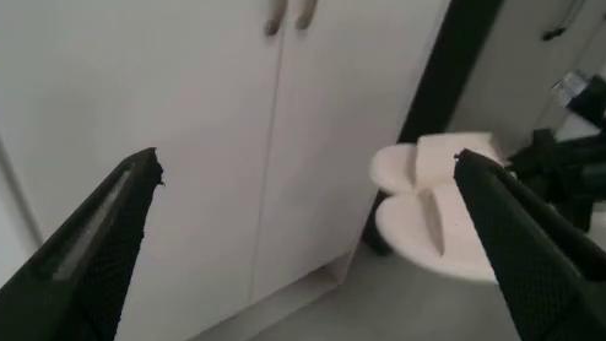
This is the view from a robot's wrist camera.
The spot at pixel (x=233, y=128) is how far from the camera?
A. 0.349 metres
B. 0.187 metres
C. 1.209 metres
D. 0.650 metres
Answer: A
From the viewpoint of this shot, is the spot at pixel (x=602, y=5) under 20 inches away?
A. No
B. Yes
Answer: A
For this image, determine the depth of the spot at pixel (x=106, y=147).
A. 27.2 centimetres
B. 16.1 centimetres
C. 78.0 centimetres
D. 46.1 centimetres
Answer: A
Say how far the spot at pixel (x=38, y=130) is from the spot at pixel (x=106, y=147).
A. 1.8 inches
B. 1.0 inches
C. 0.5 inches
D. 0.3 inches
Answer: A
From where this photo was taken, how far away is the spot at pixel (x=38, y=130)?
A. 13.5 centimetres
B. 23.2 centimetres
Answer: B
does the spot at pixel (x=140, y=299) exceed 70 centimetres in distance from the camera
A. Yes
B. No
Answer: B
